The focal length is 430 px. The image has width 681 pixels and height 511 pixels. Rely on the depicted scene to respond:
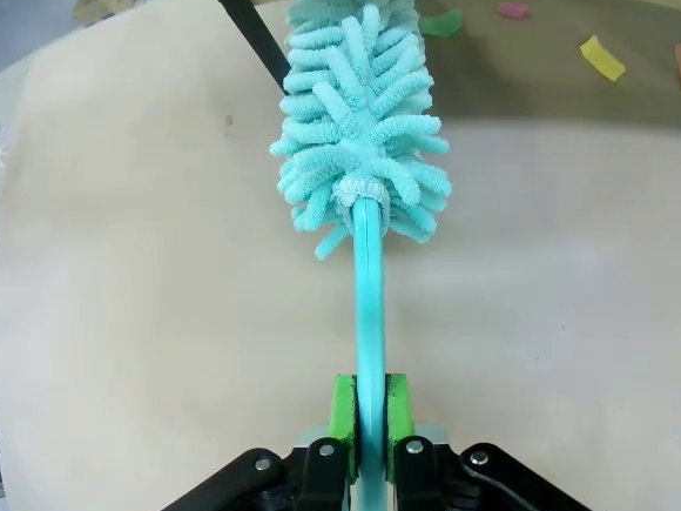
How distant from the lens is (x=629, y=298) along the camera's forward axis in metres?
0.233

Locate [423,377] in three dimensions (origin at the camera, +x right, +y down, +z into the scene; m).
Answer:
(0.052, 0.076, 0.255)

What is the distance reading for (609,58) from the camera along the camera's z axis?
255 mm

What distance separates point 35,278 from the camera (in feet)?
1.109

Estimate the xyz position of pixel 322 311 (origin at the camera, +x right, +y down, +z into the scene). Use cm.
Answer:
(-1.2, 3.7, 27.5)

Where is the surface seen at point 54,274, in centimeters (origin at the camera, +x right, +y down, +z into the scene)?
(-26.6, 1.4, 33.2)

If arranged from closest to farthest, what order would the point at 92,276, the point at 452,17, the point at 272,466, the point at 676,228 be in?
1. the point at 272,466
2. the point at 676,228
3. the point at 452,17
4. the point at 92,276

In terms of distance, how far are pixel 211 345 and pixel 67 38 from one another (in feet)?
1.364

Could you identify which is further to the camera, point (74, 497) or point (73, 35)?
point (73, 35)

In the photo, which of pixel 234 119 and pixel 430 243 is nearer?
pixel 430 243

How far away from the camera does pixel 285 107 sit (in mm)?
150

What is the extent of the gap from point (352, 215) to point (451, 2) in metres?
0.254

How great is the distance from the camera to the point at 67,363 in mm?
316

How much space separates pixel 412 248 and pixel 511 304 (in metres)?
0.073

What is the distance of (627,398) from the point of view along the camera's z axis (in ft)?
0.732

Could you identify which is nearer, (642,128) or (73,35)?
(642,128)

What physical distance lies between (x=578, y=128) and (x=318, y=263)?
205 millimetres

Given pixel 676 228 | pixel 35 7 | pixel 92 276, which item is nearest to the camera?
pixel 676 228

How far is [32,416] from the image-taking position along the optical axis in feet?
1.049

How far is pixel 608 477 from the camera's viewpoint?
0.217 m

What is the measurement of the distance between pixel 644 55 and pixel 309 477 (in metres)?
0.366

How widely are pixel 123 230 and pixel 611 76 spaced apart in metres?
0.403

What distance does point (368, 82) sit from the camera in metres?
0.143
